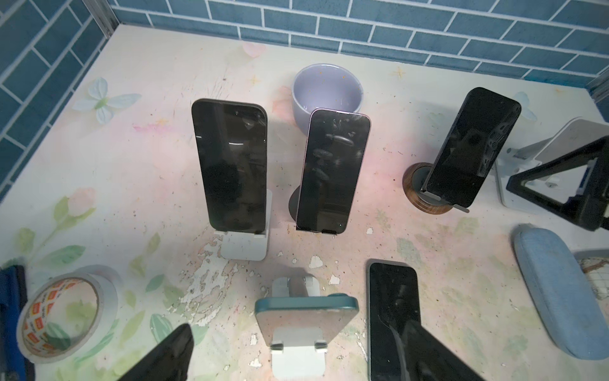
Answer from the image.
Query: As seen in this image, should the gripper go down or up to line up with the black phone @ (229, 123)?
Result: up
Query: Can you tell me which way the gripper should slide sideways to avoid the black phone?
Result: right
Query: Which lateral direction in the image, right or left, should the white stand @ (244, 246) be shifted to align with the gripper?
Result: right
Query: To reach the white stand @ (244, 246) in this image, which way should the black phone go vertically?
Result: down
